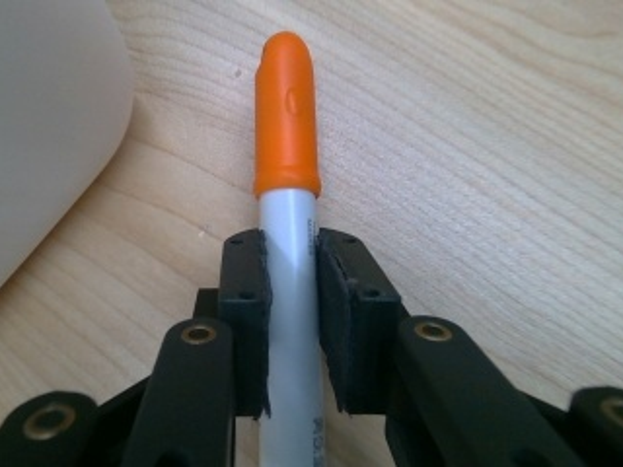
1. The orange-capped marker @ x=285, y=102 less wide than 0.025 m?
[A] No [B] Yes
[B]
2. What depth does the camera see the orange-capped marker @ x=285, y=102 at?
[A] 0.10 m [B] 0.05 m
[A]
